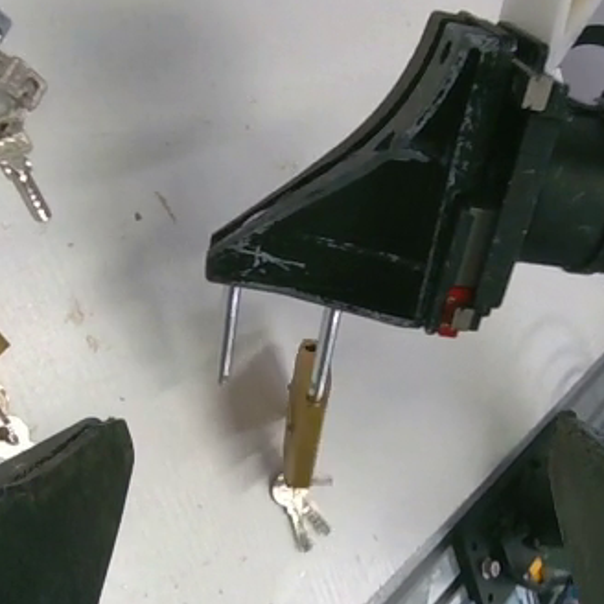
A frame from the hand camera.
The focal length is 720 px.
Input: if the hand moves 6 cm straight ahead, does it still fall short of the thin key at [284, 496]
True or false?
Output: True
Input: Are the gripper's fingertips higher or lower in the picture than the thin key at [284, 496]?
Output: Higher
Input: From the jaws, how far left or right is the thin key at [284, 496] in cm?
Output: Left: 2.7 cm
